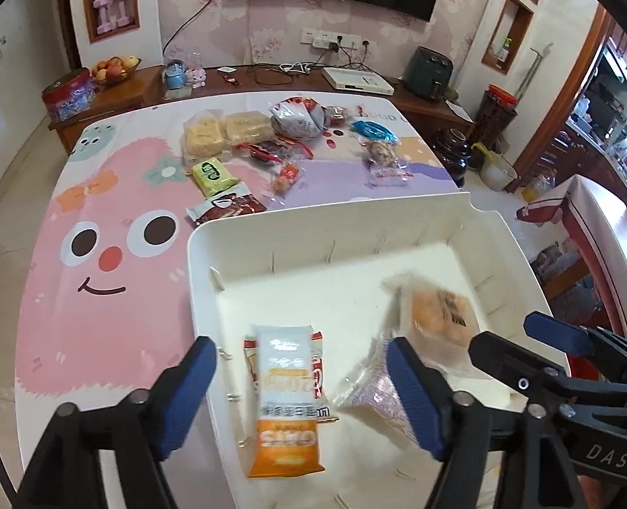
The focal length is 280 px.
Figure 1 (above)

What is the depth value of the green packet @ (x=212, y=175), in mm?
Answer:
322 mm
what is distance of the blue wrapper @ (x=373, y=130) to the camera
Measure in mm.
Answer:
425 mm
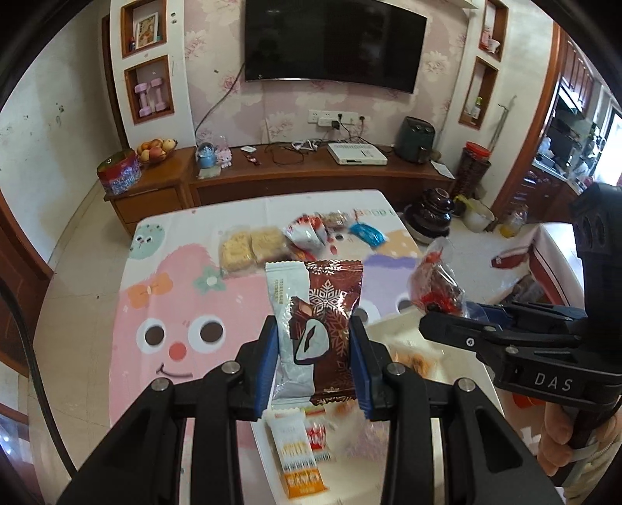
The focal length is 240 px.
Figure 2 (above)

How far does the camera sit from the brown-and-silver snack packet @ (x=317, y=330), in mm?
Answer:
110 mm
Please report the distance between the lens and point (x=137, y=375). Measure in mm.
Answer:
287 mm
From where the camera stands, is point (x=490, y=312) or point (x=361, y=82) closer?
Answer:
point (x=490, y=312)
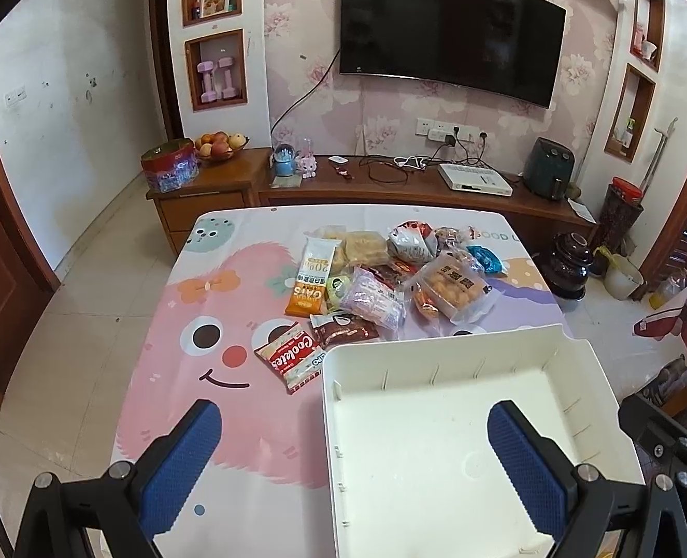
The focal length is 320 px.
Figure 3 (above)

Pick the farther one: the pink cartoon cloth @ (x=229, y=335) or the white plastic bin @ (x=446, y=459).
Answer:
the pink cartoon cloth
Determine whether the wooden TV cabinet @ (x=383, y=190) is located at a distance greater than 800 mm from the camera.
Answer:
yes
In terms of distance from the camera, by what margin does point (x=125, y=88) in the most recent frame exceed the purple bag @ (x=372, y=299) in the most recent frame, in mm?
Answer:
1421 mm
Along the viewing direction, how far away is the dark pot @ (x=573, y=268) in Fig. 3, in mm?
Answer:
1213 mm
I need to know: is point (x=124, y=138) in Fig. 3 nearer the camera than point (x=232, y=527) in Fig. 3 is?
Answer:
no
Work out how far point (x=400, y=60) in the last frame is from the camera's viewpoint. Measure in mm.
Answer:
1192 mm
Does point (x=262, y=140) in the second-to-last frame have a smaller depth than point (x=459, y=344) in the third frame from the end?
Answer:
no
